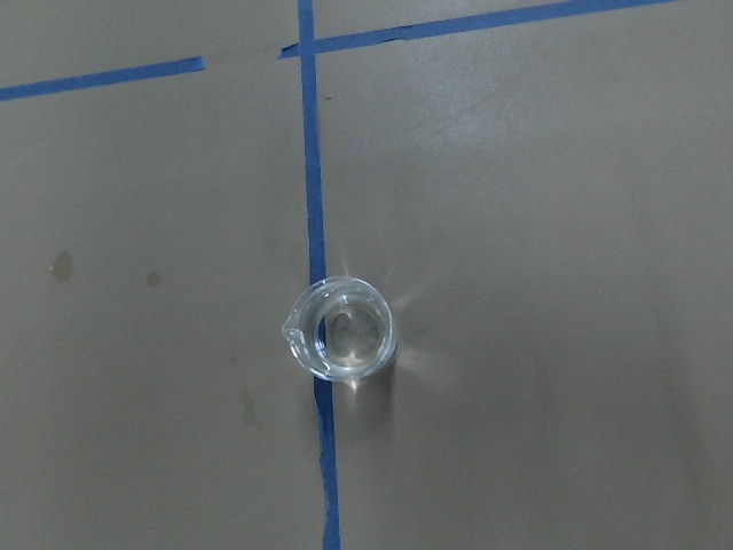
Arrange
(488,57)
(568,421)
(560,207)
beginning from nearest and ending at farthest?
1. (568,421)
2. (560,207)
3. (488,57)

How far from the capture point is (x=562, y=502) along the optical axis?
0.919 ft

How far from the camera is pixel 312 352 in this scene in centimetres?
26.5

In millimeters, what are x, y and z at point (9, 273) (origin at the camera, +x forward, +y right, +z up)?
(346, -235, 0)

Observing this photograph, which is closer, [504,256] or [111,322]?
[504,256]

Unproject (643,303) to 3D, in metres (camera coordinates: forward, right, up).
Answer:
(0.293, 0.152, -0.017)

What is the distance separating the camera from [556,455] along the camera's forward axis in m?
0.285

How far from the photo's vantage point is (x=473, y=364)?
299mm

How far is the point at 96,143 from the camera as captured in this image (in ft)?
1.164

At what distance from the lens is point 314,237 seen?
323 millimetres

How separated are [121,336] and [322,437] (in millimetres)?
140

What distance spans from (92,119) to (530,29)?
0.293 m

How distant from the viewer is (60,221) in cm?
34.8

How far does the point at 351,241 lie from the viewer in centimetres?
32.0

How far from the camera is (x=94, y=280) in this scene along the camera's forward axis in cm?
33.7

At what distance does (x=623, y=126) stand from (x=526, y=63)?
0.069m

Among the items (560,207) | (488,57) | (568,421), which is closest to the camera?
(568,421)

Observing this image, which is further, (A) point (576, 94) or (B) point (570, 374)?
(A) point (576, 94)

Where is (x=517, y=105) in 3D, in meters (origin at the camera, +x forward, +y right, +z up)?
(0.321, 0.090, 0.101)

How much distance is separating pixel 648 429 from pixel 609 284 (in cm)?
7.9

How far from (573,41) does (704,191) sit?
4.65 inches

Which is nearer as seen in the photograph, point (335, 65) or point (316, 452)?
point (316, 452)

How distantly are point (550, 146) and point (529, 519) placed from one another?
21.0 cm
